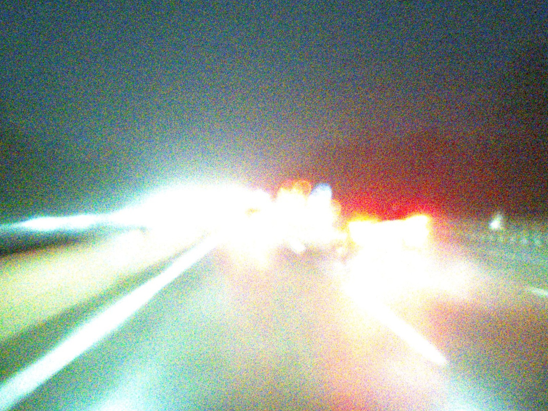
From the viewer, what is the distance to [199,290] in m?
11.2

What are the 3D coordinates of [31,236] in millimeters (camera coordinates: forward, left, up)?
(10293, 4206, -519)

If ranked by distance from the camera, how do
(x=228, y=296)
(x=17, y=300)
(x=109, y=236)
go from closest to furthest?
(x=17, y=300) → (x=228, y=296) → (x=109, y=236)

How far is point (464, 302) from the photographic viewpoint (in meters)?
10.2

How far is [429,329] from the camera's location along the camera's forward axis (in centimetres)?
787

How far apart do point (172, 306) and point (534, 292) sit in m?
7.08

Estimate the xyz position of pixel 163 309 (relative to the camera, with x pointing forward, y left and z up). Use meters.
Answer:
(9.26, 1.73, -1.54)

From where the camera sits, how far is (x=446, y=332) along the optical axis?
768 cm

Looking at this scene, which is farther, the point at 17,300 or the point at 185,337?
the point at 17,300

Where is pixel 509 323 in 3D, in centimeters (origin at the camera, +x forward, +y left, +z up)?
(828, -327, -156)

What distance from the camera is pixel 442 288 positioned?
11.9 metres

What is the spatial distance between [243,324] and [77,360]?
254cm

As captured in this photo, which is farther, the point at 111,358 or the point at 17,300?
the point at 17,300

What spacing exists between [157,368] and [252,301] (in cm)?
440

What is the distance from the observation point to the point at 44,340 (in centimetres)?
694

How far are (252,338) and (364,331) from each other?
154cm

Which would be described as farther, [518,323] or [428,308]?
[428,308]

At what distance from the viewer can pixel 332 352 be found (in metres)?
6.46

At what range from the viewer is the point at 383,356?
634cm

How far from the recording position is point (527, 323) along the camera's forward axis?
8404mm

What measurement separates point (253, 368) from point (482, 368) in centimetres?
227

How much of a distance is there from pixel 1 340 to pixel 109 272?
5629 millimetres

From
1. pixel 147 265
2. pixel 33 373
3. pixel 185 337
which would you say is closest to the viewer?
pixel 33 373
